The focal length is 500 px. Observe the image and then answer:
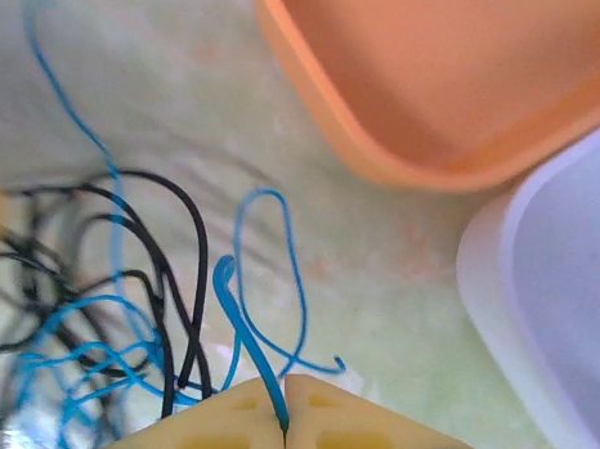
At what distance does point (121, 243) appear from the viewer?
9.17 inches

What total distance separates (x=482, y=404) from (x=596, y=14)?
22.0 cm

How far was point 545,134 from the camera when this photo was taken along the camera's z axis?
20.8 cm

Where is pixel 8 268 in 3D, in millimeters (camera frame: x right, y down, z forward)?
(-134, 20, 224)

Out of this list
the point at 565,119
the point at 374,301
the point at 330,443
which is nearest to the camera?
the point at 330,443

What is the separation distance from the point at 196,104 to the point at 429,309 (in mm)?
154

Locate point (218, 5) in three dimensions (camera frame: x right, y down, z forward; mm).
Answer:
(-42, -113, 252)

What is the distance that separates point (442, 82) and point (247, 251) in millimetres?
133

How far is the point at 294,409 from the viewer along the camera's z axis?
78 mm

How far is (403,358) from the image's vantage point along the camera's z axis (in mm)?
248

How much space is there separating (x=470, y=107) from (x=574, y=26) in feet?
0.262

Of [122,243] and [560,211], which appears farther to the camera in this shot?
[560,211]

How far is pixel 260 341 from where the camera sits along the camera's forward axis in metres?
0.238

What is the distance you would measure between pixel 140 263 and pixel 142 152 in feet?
0.175

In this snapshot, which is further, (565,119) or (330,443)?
(565,119)

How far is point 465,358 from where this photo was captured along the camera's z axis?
253mm

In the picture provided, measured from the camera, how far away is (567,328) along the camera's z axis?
260 millimetres

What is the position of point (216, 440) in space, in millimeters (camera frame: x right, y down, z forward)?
(-12, 31, 72)

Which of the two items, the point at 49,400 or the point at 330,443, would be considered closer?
the point at 330,443

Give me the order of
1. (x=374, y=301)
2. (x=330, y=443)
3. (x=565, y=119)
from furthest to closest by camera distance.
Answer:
(x=374, y=301), (x=565, y=119), (x=330, y=443)

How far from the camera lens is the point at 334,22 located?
25.6cm

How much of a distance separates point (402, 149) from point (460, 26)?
7.7cm

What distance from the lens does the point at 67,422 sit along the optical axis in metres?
0.222
